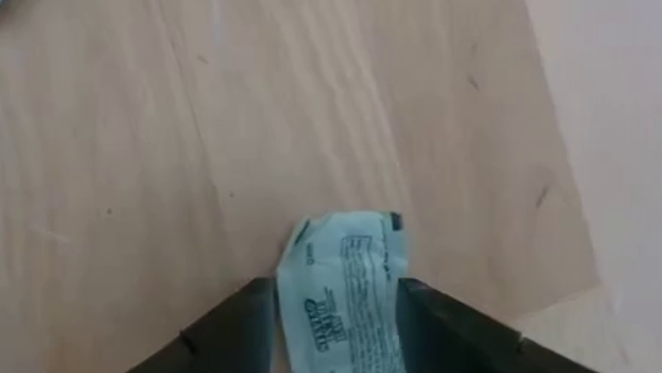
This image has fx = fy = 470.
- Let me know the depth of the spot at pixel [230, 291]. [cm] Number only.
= 9.4
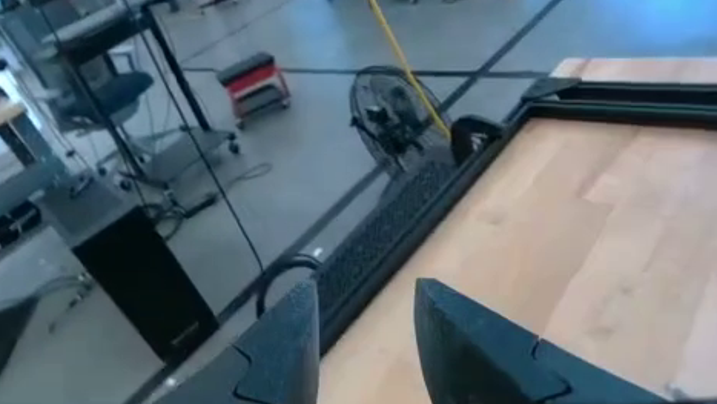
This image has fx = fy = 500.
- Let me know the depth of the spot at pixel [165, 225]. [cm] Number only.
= 281.6
